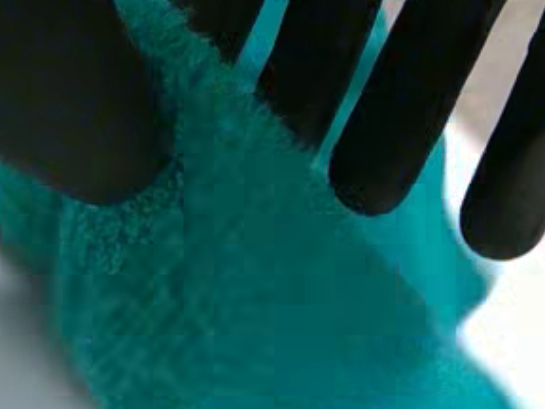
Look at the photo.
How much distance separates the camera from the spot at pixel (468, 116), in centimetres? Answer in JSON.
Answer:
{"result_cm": 64.1}
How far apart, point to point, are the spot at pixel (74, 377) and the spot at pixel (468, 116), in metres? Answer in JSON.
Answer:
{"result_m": 0.529}
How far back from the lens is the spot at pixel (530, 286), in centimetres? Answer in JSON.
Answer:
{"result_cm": 44.2}
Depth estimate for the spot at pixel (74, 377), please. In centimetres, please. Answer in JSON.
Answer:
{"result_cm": 17.0}
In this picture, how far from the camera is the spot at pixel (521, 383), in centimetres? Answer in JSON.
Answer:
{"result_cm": 33.3}
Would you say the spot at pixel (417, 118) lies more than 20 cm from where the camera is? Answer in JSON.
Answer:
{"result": false}
